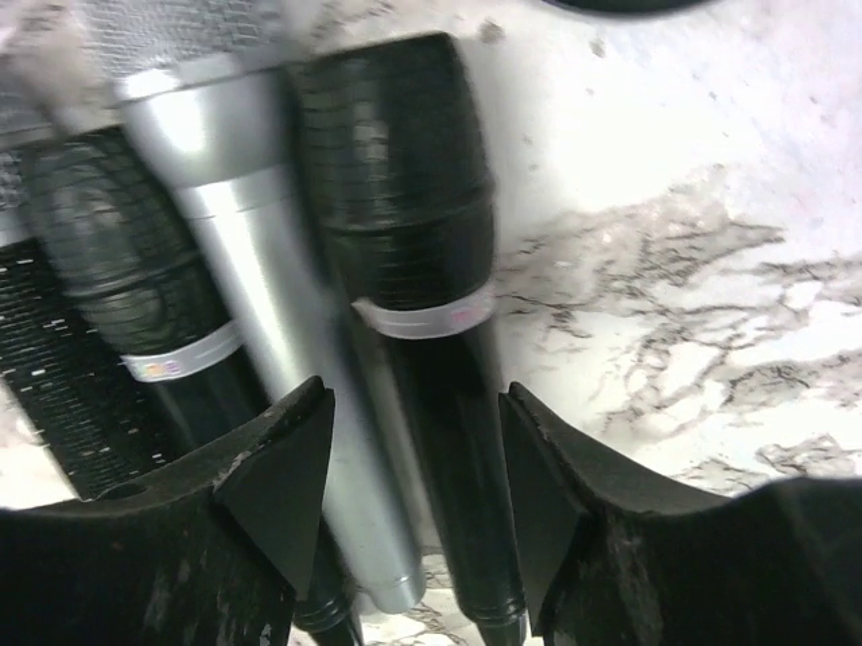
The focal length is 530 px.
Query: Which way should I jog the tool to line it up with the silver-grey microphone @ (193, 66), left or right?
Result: I'd say left.
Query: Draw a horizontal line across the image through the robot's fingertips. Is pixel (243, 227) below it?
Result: No.
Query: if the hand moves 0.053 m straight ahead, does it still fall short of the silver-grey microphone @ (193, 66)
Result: no
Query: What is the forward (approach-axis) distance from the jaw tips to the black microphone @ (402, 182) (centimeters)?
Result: About 2.2 cm.
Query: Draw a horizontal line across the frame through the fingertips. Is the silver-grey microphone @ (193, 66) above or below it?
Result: In the frame, the silver-grey microphone @ (193, 66) is above the fingertips.
